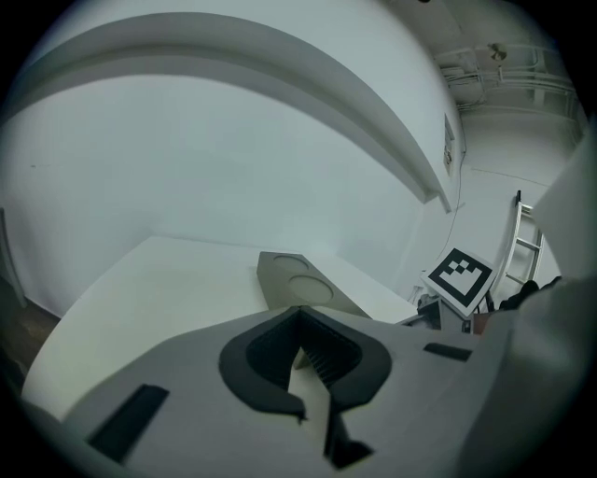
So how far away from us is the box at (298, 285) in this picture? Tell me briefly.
Looks like 9.4 inches.
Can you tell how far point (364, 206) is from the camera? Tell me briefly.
About 28.6 inches.
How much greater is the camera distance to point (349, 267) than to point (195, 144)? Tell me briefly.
Around 9.9 inches deeper.
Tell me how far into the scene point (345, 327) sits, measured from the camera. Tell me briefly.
About 2.7 inches from the camera.
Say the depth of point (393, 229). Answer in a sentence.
The depth is 36.7 inches.
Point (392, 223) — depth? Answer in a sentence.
I'd estimate 35.7 inches.
